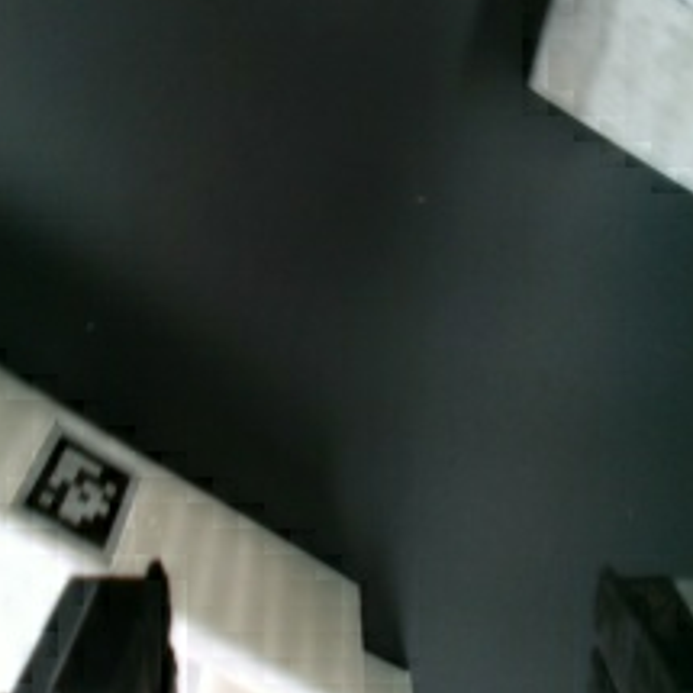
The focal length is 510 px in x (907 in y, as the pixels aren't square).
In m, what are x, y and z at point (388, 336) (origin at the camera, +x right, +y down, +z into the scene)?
(0.012, -0.002, 0.147)

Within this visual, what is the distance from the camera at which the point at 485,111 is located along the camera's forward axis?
0.135 meters

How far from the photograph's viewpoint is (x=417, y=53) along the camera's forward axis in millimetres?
131

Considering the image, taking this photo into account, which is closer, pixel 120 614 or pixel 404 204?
pixel 120 614

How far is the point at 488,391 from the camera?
0.153 m

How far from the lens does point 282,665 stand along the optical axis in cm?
13.1

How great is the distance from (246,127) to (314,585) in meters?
0.077

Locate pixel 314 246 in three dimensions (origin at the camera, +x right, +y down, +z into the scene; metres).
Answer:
(-0.009, -0.016, 0.140)

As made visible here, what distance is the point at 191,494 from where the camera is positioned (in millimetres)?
151

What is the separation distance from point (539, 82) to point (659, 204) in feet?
0.138

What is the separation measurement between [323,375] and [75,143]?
0.073 meters

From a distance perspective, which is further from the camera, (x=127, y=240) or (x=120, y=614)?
(x=127, y=240)

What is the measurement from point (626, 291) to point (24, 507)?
0.163m

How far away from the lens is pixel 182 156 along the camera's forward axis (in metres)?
0.133

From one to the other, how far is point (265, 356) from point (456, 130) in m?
0.063

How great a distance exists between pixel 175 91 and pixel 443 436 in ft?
0.305

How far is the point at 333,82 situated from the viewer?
0.131 meters

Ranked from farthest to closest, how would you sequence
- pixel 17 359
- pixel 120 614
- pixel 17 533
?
1. pixel 17 359
2. pixel 17 533
3. pixel 120 614

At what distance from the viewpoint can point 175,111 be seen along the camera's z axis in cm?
13.0

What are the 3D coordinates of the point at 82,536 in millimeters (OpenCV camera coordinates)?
(-65, 26, 126)

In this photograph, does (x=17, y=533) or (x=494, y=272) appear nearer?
(x=17, y=533)

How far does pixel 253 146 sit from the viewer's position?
0.437ft

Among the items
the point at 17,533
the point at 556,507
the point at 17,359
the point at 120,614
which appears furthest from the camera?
the point at 556,507
